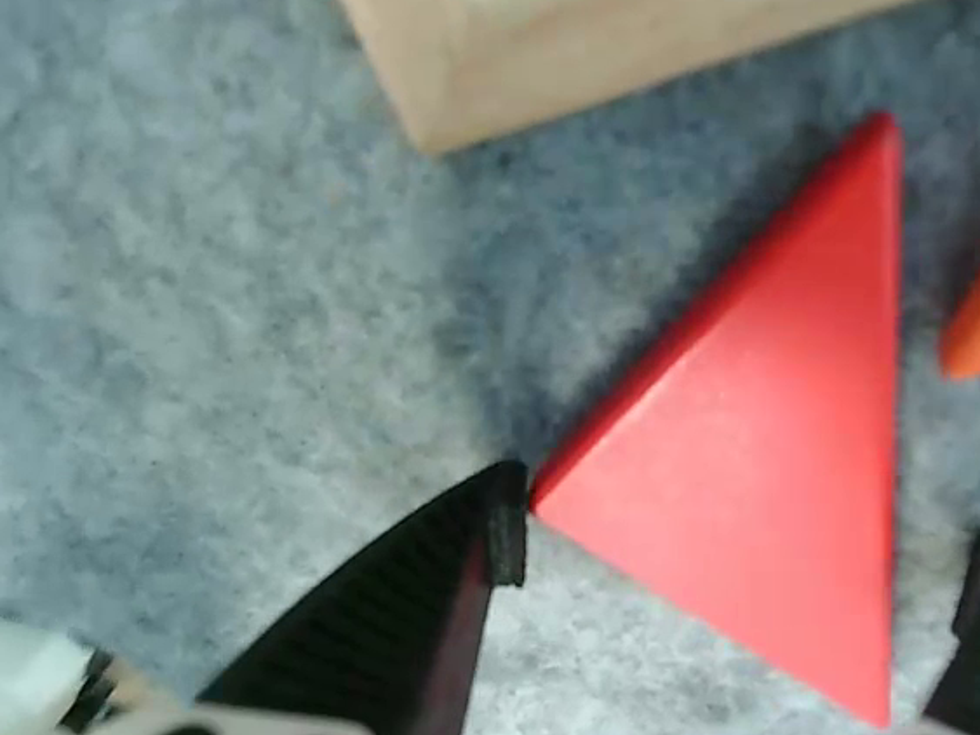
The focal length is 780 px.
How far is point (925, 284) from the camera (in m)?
0.089
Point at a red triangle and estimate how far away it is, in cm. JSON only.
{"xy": [728, 476], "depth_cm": 9.9}
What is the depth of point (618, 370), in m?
0.104
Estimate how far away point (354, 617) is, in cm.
8.9
